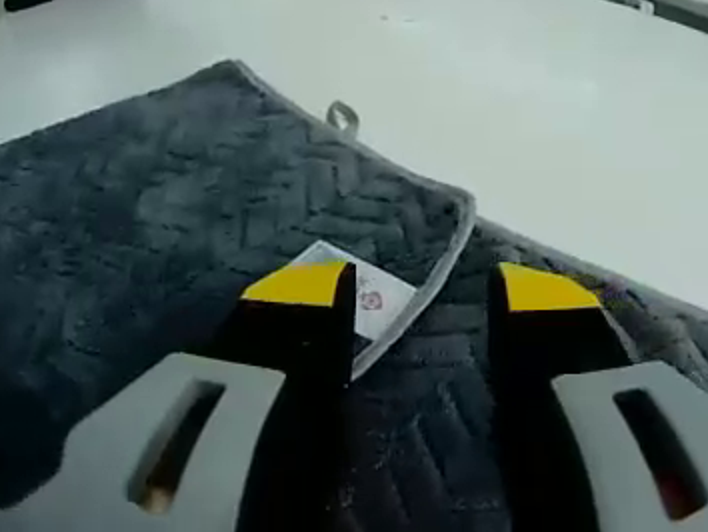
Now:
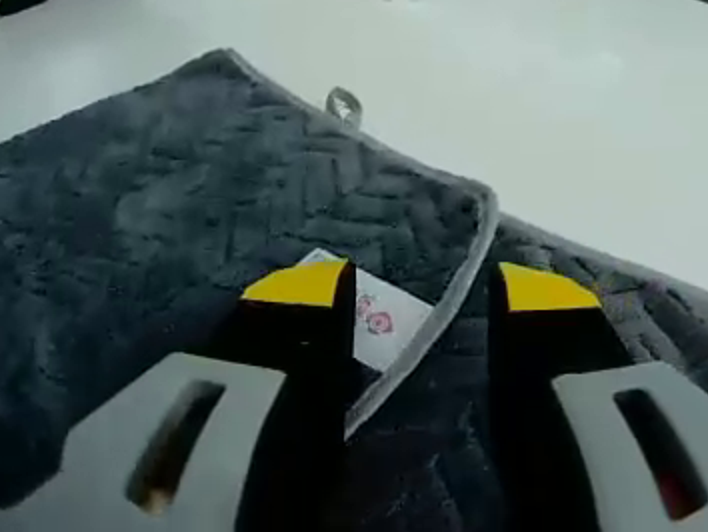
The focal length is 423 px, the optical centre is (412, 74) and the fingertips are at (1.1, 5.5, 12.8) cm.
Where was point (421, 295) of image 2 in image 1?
[408, 280]
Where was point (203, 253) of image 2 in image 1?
[219, 241]
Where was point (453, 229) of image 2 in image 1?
[436, 227]
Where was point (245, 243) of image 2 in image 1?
[257, 234]
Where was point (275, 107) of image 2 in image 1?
[280, 116]
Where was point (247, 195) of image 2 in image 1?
[257, 193]
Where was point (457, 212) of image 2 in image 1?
[441, 213]
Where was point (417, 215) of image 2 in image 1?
[406, 215]
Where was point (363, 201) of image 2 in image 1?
[359, 202]
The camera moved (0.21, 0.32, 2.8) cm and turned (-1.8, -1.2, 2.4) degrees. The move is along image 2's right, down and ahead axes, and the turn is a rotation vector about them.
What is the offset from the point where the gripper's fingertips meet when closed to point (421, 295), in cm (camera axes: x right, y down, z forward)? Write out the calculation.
Match in image 1: (408, 280)
Lens distortion: large, but it has little effect on this depth
Corrected for the turn = (408, 280) rotated by (1.8, 1.2, -2.4) degrees = (425, 264)
Disparity in y = 264 - 295 = -31 px
Pixels from centre = 264 - 74 = 190 px
Depth = (focal length · move down - pixels from centre · move ahead) / disparity = (423 · 0.32 - 190 · 2.8) / (-31) = (135.36 - 532) / (-31) = -396.64 / (-31) = 12.8 cm
Right of the camera ≈ 0.3 cm
Down from the camera ≈ 7.4 cm
Offset = (right, down, depth) - fingertips = (0.3, 7.4, 12.8) - (1.1, 5.5, 12.8) = (-0.8, 1.9, 0.0) cm
Would closing now pinch that exact spot? no
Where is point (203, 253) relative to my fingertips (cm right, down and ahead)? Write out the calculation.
Match in image 1: (219, 241)
Lens distortion: too large to triangulate
Estimated depth ≈ 14.0 cm
Right of the camera ≈ -8.2 cm
Down from the camera ≈ 7.0 cm
Offset = (right, down, depth) - fingertips = (-8.2, 7.0, 14.0) - (1.1, 5.5, 12.8) = (-9.3, 1.5, 1.2) cm
Would closing now pinch that exact spot? no
